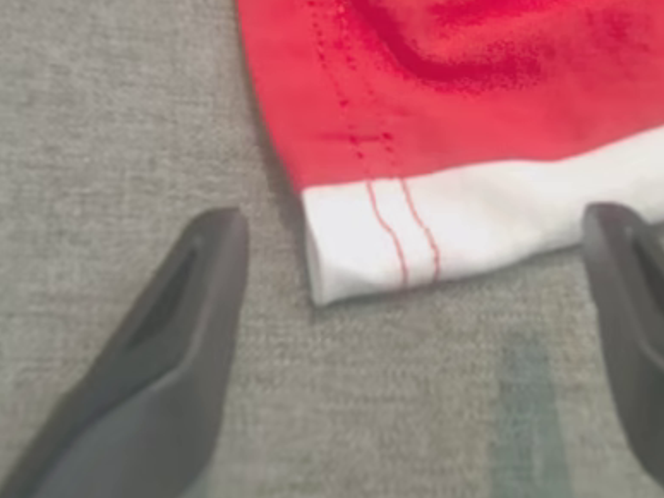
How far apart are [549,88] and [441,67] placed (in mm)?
17

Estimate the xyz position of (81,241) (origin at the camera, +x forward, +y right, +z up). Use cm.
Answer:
(11.9, -3.3, 0.1)

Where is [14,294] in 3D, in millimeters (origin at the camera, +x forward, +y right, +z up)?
(115, -40, -5)

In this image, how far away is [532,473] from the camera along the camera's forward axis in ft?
0.383

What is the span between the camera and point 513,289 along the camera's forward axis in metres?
0.125

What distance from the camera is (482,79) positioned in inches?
4.97

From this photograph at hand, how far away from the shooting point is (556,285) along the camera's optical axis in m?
0.126

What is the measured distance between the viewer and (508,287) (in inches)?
4.93

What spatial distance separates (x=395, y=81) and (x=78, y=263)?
51mm

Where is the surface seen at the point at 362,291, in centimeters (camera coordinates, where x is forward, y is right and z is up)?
(11.9, 0.4, -0.6)

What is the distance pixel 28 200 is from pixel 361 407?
0.053 m

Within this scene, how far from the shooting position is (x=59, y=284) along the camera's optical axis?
11.6 cm

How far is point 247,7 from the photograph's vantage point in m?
0.132

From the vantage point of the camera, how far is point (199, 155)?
0.126m

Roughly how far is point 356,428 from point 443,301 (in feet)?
0.070

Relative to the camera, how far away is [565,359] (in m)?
0.123

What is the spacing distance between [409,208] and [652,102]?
0.133ft

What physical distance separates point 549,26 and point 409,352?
2.08 inches
